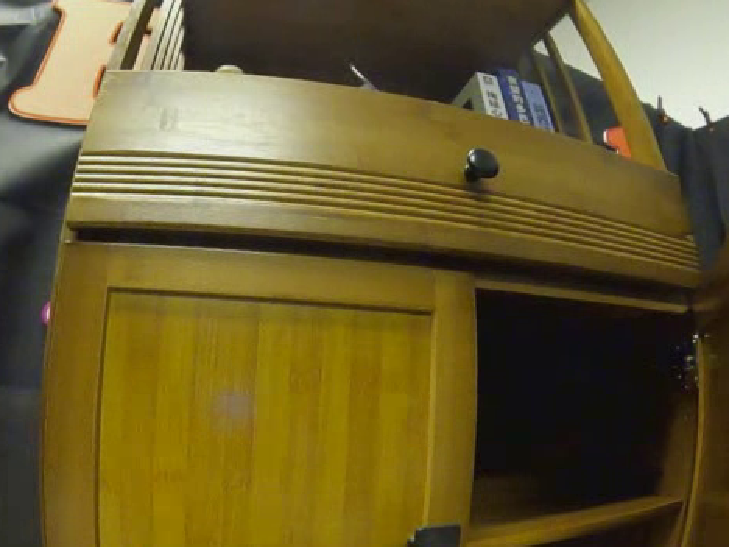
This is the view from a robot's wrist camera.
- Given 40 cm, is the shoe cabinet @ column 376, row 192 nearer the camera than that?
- Yep.
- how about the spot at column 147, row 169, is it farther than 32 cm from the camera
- Nope.
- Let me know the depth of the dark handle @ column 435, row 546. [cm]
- 11.9 cm.
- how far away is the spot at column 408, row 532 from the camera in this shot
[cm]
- 12.0 cm.
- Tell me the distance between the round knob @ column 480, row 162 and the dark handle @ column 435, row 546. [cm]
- 13.5 cm.
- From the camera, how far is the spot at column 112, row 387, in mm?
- 106 mm.
